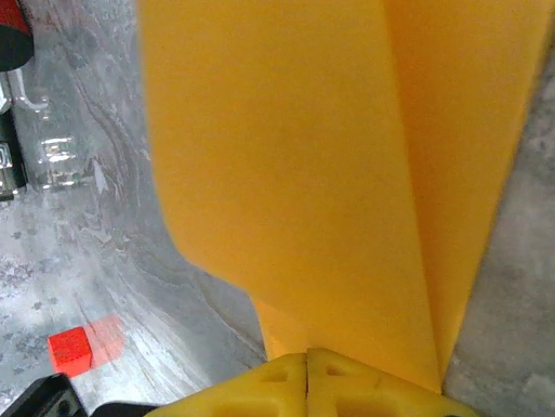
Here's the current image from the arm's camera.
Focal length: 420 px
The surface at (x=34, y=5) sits 25.4 cm from the camera.
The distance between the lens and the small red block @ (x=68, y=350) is 39.2 cm.
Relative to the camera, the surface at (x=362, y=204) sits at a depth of 7.3 cm.
